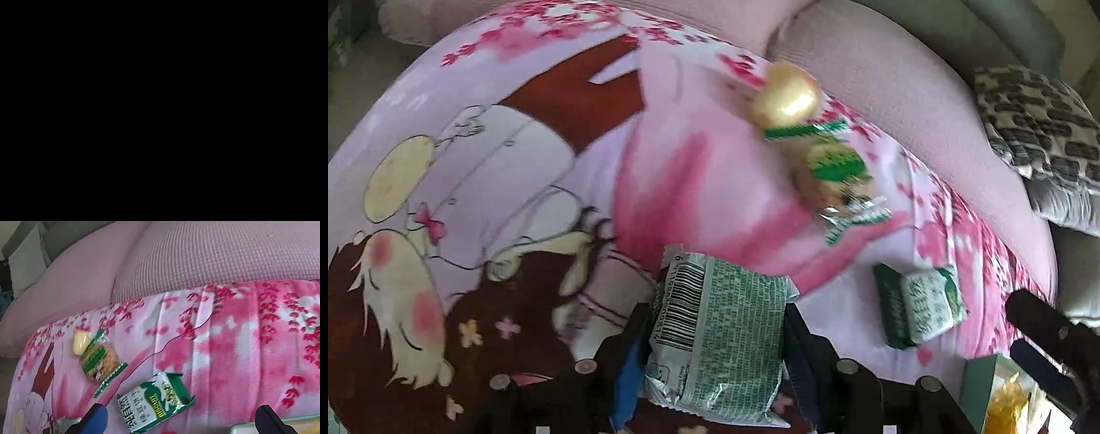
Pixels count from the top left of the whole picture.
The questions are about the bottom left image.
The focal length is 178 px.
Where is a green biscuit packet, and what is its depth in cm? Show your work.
Pixel: (156, 403)
Edge pixels: (144, 382), (165, 421)
Size in pixels = sqrt((165 - 144)^2 + (421 - 382)^2) = 44 px
Actual size ≈ 4.2 cm
Depth = focal length * actual size / size in pixels = 178 * 4.2 / 44 = 17.0 cm
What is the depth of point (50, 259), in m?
0.80
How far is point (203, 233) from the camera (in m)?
0.28
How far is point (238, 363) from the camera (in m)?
0.17
